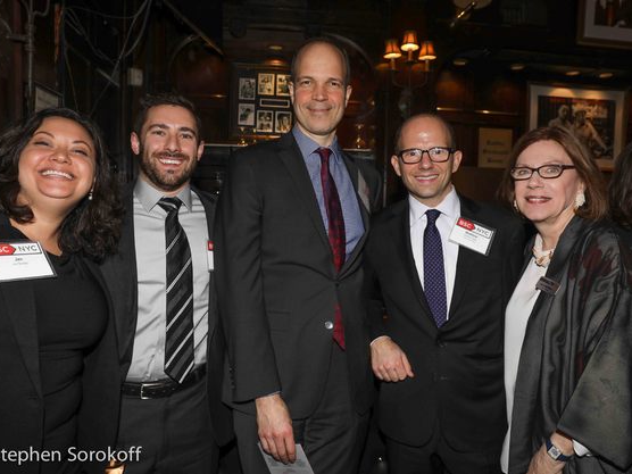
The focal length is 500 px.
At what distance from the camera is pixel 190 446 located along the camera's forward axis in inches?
80.1

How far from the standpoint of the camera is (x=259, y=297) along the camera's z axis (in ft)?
5.40

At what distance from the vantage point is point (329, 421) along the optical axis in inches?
69.6

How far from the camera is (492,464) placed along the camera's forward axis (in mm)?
1901

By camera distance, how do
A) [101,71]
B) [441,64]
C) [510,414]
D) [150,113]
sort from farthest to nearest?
[441,64]
[101,71]
[150,113]
[510,414]

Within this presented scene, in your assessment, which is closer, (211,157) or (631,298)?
(631,298)

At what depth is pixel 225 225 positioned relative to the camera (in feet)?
5.53

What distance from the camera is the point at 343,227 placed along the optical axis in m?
1.81

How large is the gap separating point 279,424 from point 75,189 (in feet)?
3.38

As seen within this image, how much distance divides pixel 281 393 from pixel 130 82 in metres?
4.78

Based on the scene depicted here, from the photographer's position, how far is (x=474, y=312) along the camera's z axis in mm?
1906

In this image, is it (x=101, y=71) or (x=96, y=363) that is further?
(x=101, y=71)

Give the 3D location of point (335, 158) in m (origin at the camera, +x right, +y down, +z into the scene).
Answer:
(0.08, -0.30, 1.93)

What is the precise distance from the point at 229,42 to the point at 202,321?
6.46 metres

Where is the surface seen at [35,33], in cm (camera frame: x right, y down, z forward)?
(-176, -128, 316)

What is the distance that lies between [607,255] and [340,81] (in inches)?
43.0

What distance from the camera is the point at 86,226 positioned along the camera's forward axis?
1819 millimetres

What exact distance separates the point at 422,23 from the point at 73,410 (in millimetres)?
7283

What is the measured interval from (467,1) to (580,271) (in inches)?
233

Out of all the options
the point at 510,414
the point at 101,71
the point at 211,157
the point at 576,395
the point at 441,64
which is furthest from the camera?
the point at 441,64

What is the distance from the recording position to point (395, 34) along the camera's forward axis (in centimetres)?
736

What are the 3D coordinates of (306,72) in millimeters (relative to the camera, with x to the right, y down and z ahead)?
(-36, -614, 1852)
